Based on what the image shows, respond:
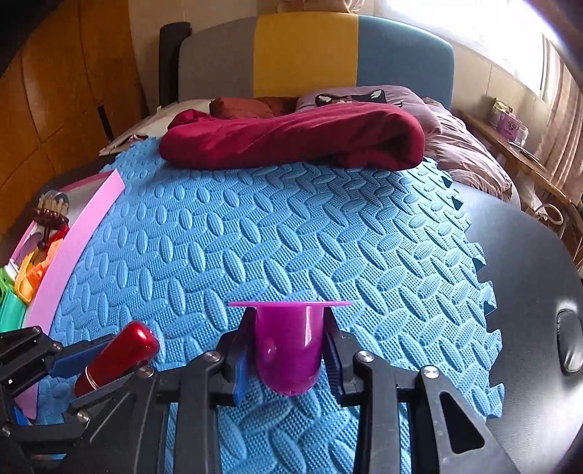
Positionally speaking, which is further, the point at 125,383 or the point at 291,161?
the point at 291,161

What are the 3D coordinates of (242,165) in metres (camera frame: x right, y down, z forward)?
(-0.049, -0.097, 0.228)

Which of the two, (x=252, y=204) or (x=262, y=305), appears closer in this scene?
(x=262, y=305)

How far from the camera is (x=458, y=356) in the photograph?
10.4cm

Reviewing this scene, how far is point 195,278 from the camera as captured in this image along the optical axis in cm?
14.7

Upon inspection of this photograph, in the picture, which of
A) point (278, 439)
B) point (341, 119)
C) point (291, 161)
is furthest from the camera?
point (291, 161)

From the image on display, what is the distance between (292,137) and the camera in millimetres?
204

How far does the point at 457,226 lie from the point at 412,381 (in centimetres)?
18.5

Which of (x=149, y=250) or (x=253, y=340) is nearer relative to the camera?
(x=253, y=340)

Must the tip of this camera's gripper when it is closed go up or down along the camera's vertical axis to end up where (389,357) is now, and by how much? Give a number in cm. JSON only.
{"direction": "down", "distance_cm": 2.4}

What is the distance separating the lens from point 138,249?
165 mm

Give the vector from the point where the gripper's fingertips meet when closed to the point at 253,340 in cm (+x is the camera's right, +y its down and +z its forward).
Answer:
(-1.6, 0.3, -3.2)

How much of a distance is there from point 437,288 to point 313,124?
0.186 metres

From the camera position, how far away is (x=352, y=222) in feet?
0.585

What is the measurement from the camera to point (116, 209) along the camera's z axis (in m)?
0.205

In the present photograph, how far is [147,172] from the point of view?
0.251m

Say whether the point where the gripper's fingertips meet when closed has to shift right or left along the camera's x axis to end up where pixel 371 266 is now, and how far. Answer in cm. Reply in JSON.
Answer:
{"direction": "right", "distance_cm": 5.9}

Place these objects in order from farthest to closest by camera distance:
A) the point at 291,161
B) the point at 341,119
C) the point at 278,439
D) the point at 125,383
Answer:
the point at 291,161, the point at 341,119, the point at 278,439, the point at 125,383

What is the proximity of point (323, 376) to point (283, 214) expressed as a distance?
128mm

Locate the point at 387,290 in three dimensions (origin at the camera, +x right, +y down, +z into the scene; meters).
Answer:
(0.068, 0.024, 0.139)

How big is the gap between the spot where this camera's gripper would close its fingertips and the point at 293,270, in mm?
34

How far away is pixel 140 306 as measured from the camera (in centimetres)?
13.2

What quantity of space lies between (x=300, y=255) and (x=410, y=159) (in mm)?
161

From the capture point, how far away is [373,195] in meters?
0.201

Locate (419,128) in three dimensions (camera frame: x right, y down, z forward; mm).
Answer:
(134, -127, 169)

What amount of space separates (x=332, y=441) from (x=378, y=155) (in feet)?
0.798

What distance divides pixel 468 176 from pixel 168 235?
17.90 inches
